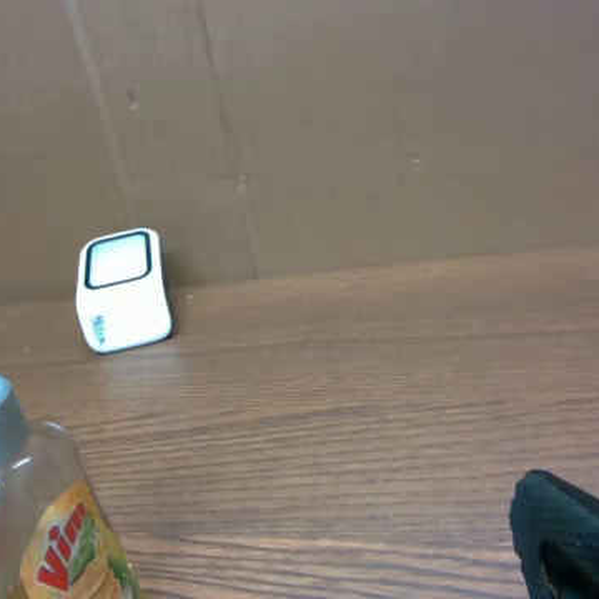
- Vertical fingertip aim correction toward the bottle (wrist cam): down
- sideways move to the bottle (metres): left: 0.08
- measured depth of the bottle (metres): 0.21
